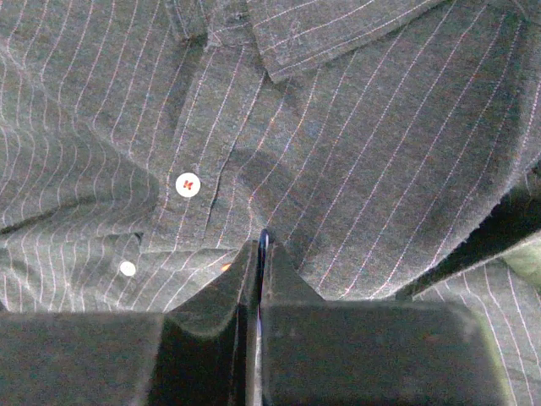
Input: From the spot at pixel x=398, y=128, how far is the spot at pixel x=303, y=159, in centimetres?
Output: 5.1 centimeters
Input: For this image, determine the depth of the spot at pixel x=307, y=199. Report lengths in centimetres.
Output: 19.5 centimeters
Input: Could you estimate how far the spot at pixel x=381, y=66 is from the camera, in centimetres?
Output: 18.1 centimeters
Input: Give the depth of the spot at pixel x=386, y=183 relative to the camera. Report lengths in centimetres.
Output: 17.8 centimeters
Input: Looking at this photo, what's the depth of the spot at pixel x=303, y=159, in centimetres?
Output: 19.9 centimeters
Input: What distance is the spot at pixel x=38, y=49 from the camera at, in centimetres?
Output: 21.9 centimeters
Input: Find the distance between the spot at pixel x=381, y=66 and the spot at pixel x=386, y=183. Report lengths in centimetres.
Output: 5.9 centimeters
